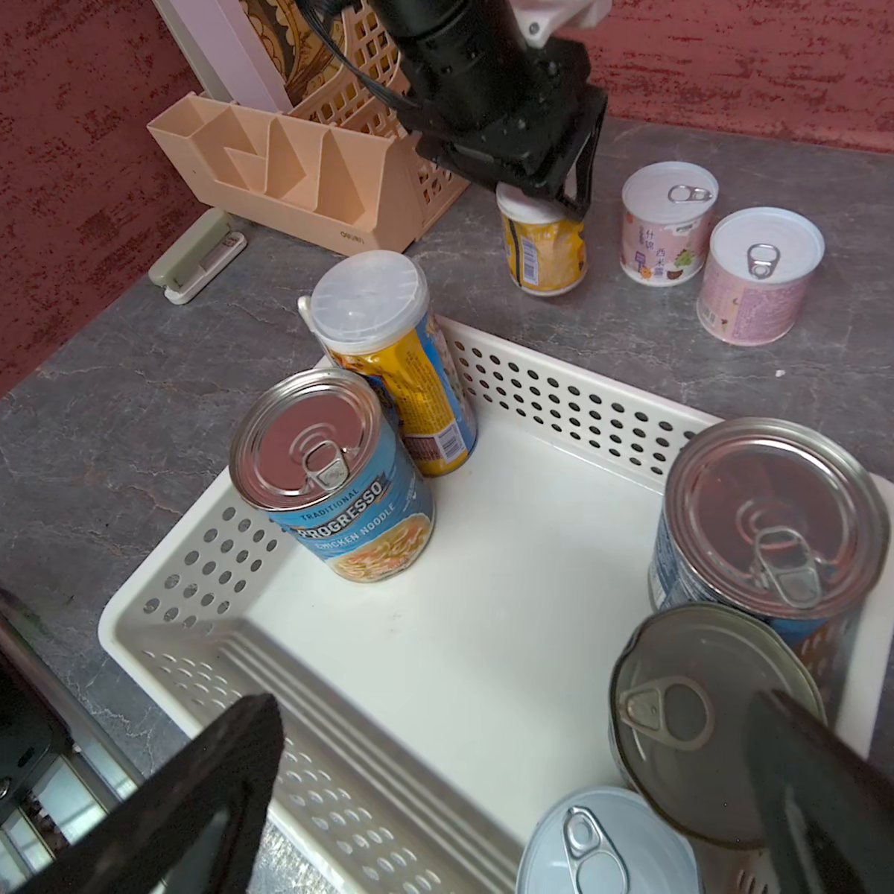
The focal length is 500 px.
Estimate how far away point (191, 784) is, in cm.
7.3
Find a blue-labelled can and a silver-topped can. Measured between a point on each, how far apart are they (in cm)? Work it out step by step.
Blue-labelled can: at (321, 463), depth ≈ 26.5 cm
Silver-topped can: at (773, 529), depth ≈ 21.0 cm
Offset across the image ≈ 21.1 cm
Depth offset = 26.5 - 21.0 = 5.5 cm
Distance = √(offset across the image² + depth offset²) = √(21.1² + 5.5²) = 21.8 cm
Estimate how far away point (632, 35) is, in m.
0.552
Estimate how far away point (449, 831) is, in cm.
26.4
